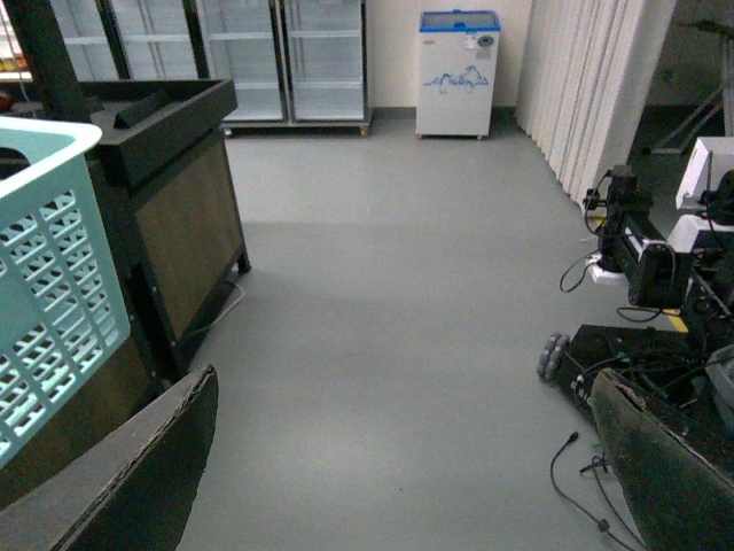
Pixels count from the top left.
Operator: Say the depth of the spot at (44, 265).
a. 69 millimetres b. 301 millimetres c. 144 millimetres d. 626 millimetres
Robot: b.
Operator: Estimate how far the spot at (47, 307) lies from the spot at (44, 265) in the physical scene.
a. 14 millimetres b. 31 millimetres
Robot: b.
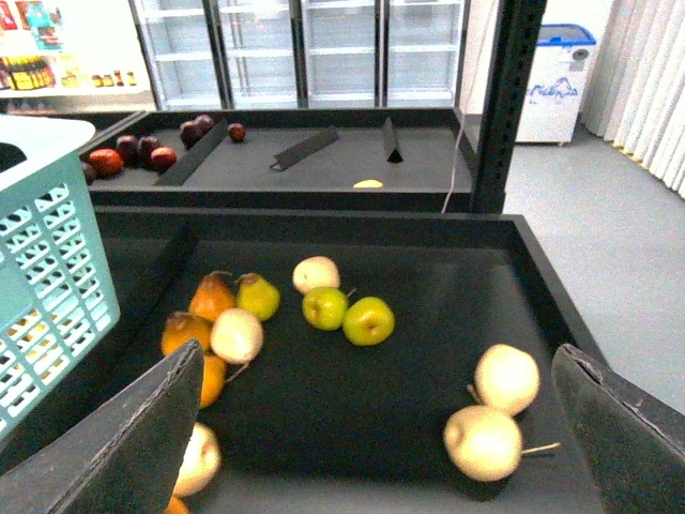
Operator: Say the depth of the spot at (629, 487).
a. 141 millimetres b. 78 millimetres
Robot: b.
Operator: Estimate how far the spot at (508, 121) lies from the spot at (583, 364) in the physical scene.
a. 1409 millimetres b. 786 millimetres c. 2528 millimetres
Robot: b.
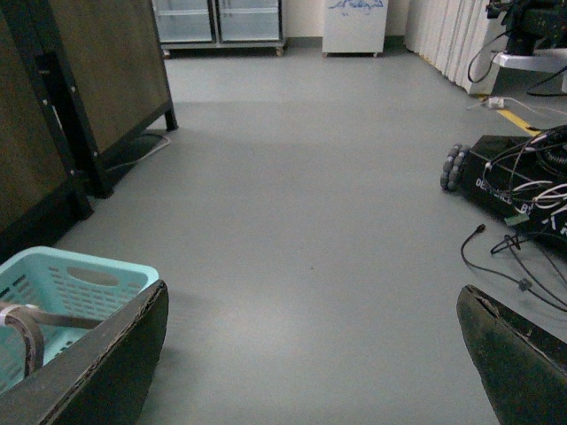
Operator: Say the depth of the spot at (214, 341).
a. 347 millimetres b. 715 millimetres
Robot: b.
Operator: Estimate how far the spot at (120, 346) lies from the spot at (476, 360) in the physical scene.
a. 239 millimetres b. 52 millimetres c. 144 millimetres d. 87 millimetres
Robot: d.
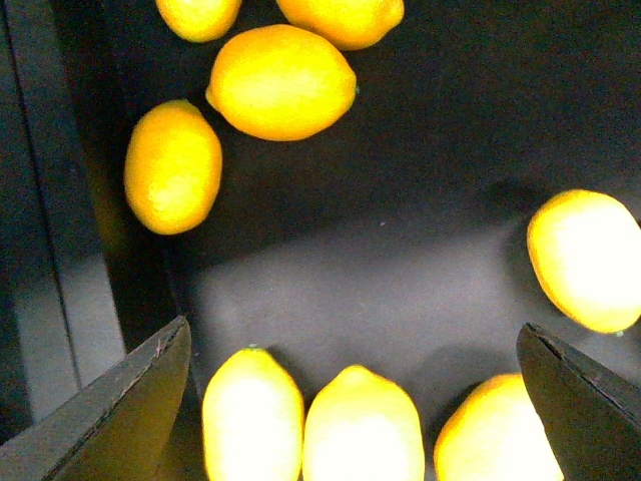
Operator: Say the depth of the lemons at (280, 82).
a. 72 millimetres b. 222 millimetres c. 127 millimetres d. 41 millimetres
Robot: b.
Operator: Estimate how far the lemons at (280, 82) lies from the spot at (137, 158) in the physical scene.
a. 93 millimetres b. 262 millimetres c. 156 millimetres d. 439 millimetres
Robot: a.
